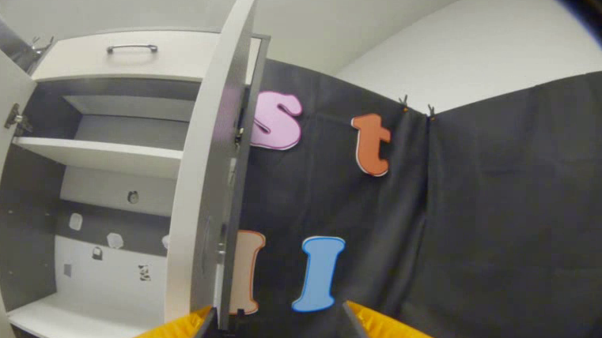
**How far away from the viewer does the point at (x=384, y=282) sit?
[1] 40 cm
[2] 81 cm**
2

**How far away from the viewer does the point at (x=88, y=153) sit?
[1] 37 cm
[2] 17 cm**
1

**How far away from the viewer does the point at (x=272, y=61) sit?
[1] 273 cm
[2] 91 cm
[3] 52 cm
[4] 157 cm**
2

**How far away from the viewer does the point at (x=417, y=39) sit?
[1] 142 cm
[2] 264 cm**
1

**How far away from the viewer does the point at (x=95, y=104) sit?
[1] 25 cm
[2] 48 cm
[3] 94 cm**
2

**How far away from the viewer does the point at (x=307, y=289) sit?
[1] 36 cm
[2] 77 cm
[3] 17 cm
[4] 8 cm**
2

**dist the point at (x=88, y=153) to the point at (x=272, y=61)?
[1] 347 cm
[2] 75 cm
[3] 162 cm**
2

